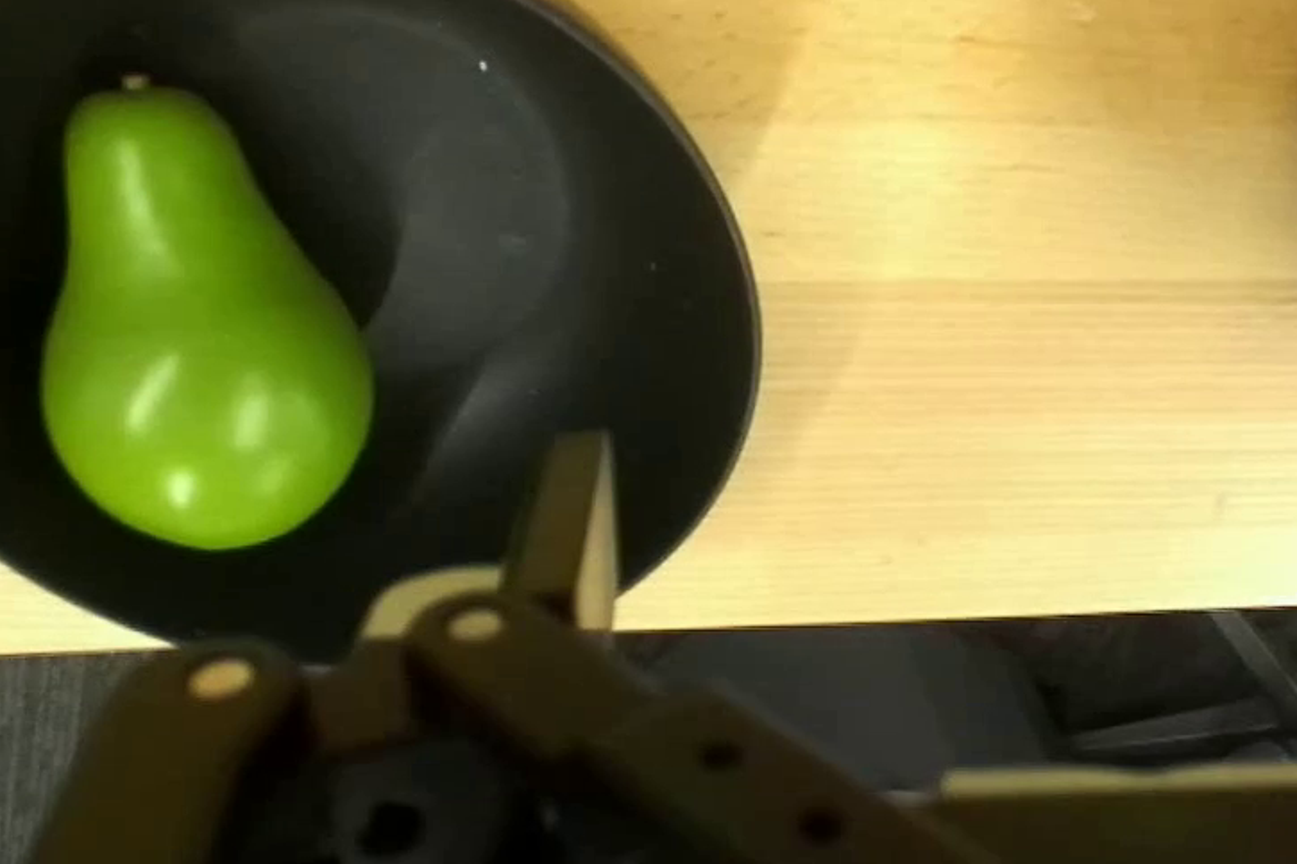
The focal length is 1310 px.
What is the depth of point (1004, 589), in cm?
38.5
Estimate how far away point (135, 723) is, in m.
0.098
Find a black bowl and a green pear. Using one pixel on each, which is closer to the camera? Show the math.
Black bowl: pixel (478, 185), depth ≈ 28.8 cm
Green pear: pixel (201, 346), depth ≈ 26.1 cm
Compare the depths: 26.1 < 28.8
Answer: green pear
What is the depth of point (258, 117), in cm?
27.8
